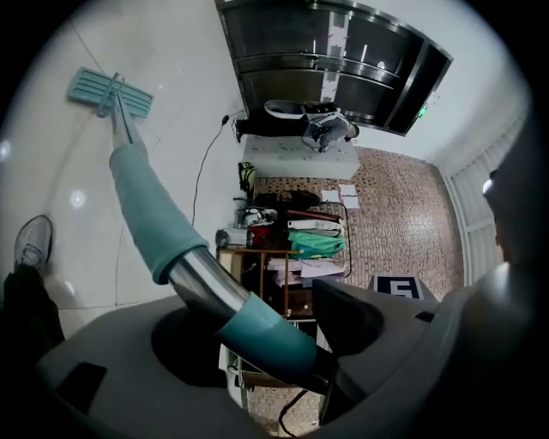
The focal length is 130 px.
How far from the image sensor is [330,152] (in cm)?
185.5

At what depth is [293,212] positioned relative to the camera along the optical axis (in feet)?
5.006

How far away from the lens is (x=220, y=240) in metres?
1.148

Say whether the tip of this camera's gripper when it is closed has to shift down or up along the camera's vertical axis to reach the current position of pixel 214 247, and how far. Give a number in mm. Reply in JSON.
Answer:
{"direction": "down", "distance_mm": 209}

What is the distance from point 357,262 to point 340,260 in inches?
15.28

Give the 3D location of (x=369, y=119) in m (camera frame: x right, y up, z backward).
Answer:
(1.928, 2.056, -1.913)

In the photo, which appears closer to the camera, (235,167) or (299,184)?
(235,167)

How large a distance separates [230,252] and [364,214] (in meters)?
2.120

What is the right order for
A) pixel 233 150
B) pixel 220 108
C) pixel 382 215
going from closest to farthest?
pixel 220 108
pixel 233 150
pixel 382 215

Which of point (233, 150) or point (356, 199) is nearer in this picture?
point (233, 150)

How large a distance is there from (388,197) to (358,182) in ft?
2.220

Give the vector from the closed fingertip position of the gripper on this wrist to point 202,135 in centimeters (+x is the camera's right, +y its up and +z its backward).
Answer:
(-60.7, 74.4, -75.5)

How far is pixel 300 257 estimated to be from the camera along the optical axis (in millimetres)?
1663

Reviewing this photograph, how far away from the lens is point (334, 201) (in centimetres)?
205.1

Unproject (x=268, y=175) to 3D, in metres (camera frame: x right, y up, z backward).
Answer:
(-0.114, 0.772, -2.195)

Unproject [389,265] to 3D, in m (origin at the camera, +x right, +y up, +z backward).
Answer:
(1.878, -0.764, -1.669)

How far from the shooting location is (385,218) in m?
1.904

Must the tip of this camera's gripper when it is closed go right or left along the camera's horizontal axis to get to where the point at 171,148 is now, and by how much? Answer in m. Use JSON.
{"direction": "left", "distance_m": 0.632}

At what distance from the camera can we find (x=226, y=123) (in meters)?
1.254

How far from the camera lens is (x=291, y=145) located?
75.62 inches

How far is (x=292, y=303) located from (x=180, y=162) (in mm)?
1601

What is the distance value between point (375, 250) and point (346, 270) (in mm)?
685

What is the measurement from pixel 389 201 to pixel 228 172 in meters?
2.776

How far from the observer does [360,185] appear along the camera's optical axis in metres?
2.110

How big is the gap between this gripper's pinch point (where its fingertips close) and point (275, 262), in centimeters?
150.9

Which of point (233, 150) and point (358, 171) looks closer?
point (233, 150)

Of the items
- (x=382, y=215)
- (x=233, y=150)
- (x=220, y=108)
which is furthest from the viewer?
(x=382, y=215)
